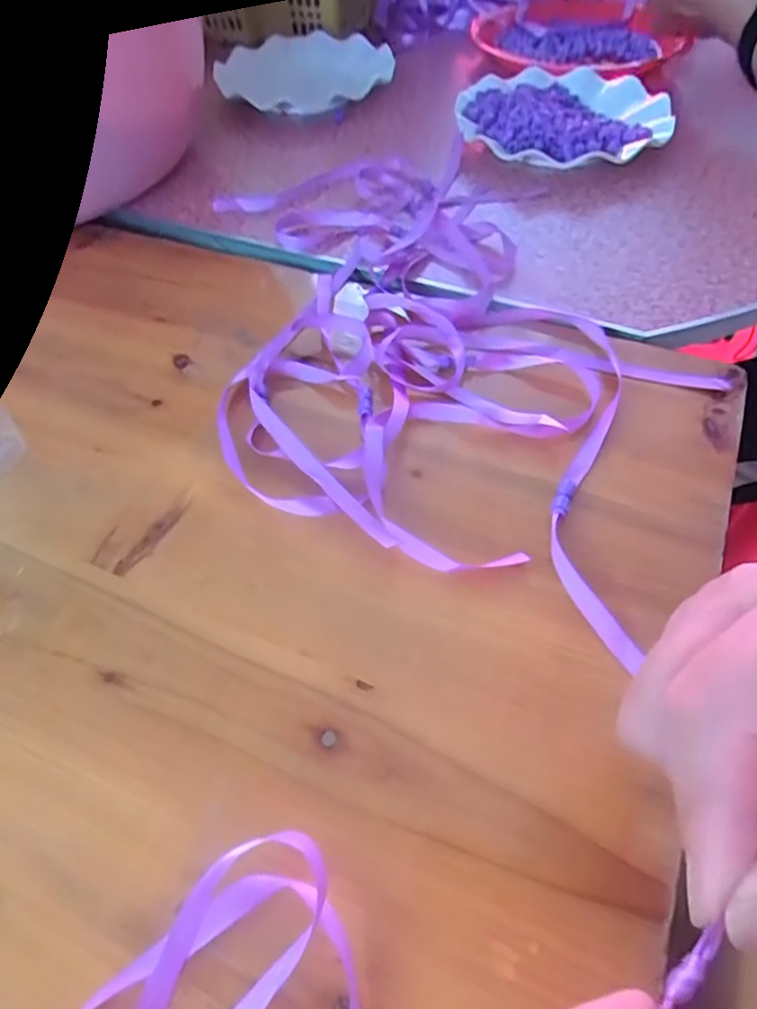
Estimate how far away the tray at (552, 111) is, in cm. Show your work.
Opposite edges: (454, 115), (676, 120)
Actual span ≈ 20.5 cm
Span in the image = √((676 − 454)² + (120 − 115)²) = 222 px
Focal length ≈ 610 px
Distance = focal length × actual span ÷ span in the image = 610 × 20.5 ÷ 222 = 56.3 cm
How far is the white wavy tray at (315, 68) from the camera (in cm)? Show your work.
Opposite edges: (214, 82), (395, 67)
Actual span ≈ 19.7 cm
Span in the image = √((395 − 214)² + (82 − 67)²) = 182 px
Distance = focal length × actual span ÷ span in the image = 610 × 19.7 ÷ 182 = 66.0 cm
